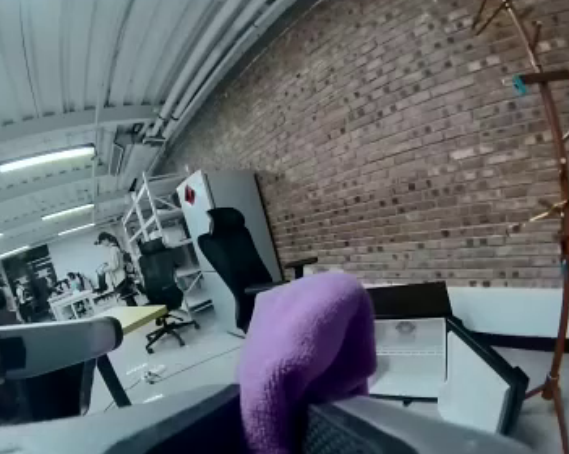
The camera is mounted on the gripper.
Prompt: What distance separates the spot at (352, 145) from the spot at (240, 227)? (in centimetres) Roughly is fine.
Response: 91 cm.

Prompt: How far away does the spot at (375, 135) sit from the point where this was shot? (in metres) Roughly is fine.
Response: 1.44 m.

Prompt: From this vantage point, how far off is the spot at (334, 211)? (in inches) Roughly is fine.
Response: 70 in.

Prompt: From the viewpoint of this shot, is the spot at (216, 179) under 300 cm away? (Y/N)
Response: Y.

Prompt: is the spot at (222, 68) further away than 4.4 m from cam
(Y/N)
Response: N.

